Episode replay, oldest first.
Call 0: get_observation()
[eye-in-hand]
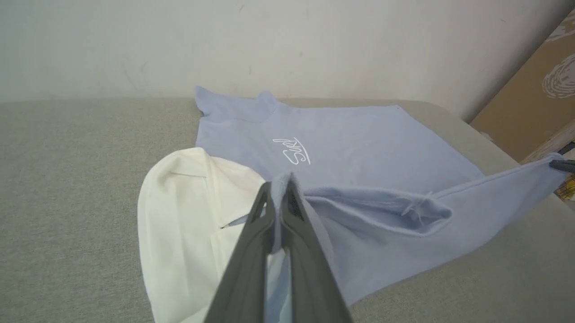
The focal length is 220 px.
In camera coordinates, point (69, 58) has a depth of 408 mm.
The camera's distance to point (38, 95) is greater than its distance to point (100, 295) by 273 mm.
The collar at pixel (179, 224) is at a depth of 211 mm.
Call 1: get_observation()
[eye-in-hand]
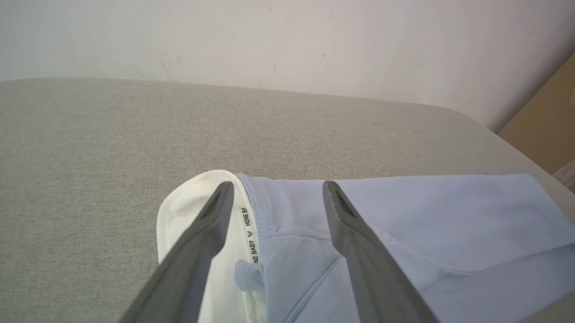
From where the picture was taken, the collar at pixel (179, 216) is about 184 mm away.
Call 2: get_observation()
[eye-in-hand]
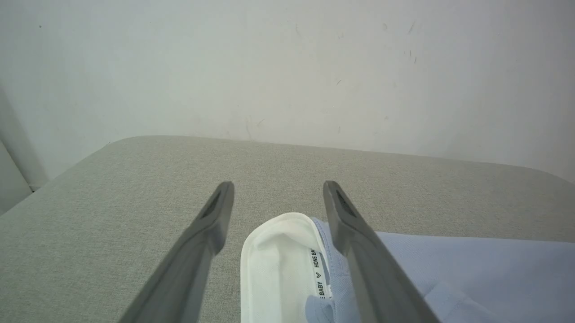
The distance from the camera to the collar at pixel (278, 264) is 220 mm.
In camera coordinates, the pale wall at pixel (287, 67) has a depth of 557 mm.
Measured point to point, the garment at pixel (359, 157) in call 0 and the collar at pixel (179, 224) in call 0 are 252 mm apart.
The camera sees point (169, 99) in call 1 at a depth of 348 mm.
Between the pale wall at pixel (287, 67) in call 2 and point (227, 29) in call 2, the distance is 164 mm.
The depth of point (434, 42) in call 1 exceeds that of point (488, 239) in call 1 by 382 mm.
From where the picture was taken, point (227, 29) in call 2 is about 513 mm away.
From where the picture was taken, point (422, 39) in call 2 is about 517 mm away.
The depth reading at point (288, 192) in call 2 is 318 mm.
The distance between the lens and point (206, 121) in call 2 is 640 mm.
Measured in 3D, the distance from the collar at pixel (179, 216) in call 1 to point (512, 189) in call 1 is 442 mm.
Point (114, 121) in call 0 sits 313 mm from the camera.
